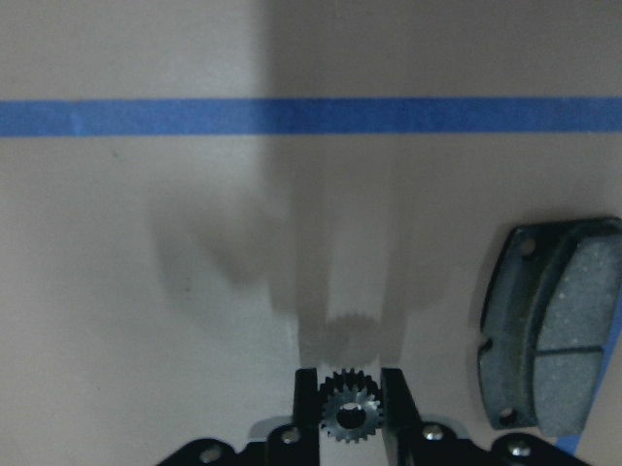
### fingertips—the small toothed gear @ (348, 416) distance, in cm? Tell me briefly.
About 1.1 cm from the small toothed gear @ (348, 416).

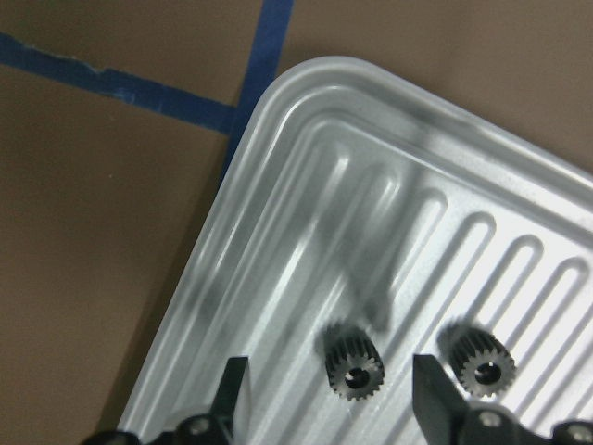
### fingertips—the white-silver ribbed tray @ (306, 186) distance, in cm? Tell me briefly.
About 7.1 cm from the white-silver ribbed tray @ (306, 186).

